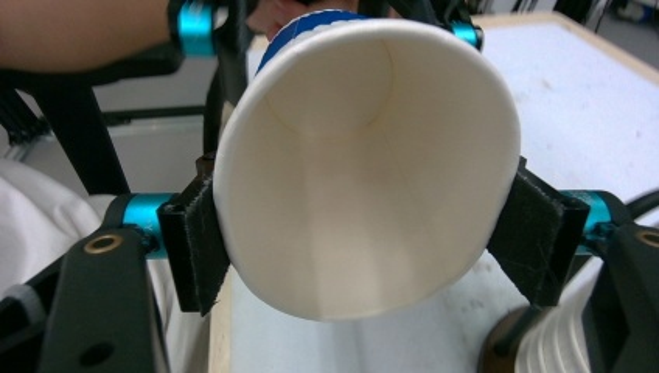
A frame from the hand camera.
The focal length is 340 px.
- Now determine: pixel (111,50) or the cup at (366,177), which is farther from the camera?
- pixel (111,50)
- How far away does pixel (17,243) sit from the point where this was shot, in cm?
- 22.6cm
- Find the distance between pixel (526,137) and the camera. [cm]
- 34.6cm
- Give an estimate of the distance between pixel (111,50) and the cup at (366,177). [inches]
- 11.3in
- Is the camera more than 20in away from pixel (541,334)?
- nope
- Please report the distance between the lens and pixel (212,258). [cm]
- 8.1cm
